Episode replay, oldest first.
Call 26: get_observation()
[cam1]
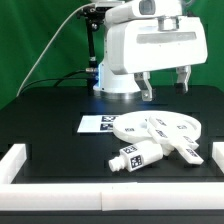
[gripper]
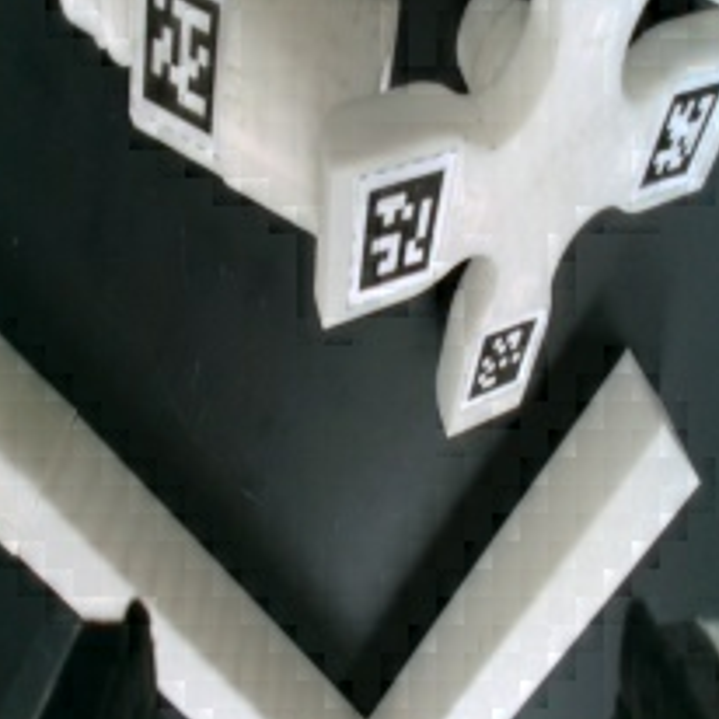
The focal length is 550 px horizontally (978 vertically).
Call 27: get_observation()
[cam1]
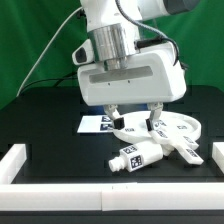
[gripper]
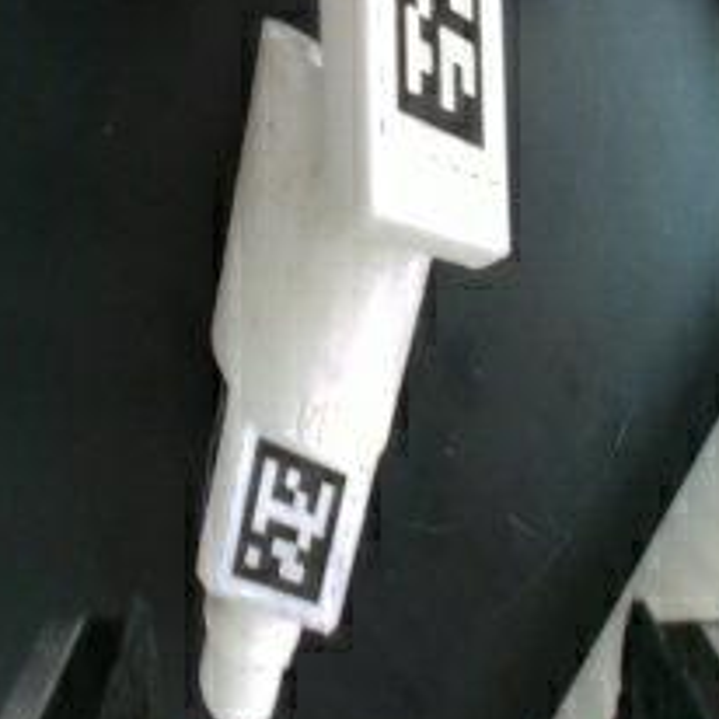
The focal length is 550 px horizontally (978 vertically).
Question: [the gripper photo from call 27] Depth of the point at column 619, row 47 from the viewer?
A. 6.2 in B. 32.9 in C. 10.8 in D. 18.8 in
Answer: A.

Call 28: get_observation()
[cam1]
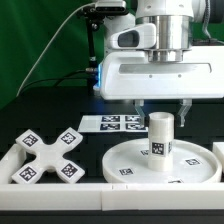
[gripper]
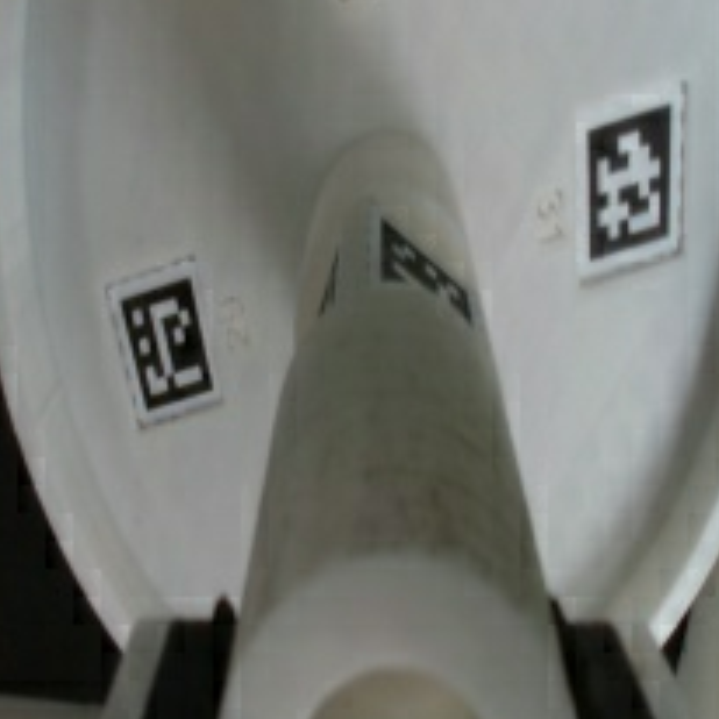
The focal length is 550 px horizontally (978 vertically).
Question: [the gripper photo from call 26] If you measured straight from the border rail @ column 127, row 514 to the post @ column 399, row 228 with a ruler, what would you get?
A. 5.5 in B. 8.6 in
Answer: A.

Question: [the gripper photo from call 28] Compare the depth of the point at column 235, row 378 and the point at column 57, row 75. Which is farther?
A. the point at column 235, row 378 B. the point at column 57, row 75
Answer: A.

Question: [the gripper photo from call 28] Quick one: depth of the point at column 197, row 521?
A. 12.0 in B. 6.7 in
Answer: B.

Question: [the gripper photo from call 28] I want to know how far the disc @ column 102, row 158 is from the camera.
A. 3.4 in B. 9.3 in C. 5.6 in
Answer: C.

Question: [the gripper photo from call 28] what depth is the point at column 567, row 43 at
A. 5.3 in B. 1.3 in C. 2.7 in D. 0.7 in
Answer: A.

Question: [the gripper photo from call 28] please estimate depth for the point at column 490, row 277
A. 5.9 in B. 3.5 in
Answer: A.

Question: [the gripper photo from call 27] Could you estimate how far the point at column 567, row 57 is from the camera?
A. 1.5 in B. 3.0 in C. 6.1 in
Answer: C.

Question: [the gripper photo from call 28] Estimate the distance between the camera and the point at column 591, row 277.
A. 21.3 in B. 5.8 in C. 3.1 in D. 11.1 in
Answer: B.

